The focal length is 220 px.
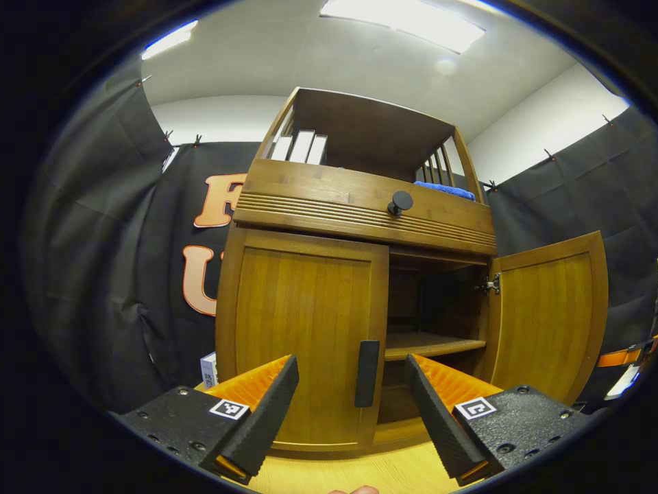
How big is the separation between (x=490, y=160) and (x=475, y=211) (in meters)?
1.61

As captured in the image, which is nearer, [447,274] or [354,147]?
[447,274]

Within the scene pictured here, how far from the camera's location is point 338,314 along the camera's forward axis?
1.076 ft

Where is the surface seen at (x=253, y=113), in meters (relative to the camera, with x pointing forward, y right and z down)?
(1.272, -0.587, -1.109)

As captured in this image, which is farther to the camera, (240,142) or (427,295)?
(240,142)

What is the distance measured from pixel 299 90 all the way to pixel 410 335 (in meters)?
0.96

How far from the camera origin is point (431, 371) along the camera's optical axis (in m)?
0.11

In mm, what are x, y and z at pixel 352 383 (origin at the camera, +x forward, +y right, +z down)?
(297, 32, 257)

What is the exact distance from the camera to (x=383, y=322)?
0.33 m

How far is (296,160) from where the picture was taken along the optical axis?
18.83 inches

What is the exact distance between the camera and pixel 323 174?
39.7cm

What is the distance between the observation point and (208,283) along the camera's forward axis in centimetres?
79.2

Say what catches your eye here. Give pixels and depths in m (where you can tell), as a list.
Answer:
- round dark knob (400, 202): 0.351 m
- metal hinge (490, 285): 0.374 m
- pale wooden table (355, 473)
- dark vertical handle (367, 374): 0.276 m

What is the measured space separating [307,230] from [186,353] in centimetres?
92.4

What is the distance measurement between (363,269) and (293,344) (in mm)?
177

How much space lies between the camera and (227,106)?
128.7cm

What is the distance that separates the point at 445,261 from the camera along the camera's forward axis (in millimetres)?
399

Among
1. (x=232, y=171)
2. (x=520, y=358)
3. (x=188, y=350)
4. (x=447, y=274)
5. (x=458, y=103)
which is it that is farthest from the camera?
(x=458, y=103)
